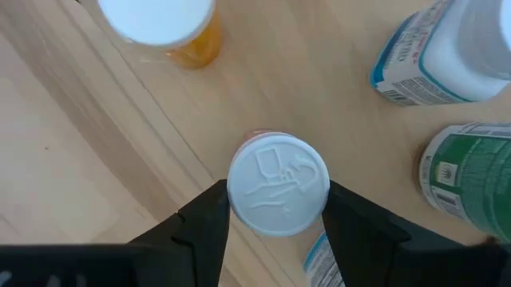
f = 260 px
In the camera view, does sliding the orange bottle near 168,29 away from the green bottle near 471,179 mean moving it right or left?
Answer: left
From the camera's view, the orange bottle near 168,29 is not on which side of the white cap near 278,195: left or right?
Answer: right
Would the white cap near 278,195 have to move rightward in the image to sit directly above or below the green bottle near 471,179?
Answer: yes
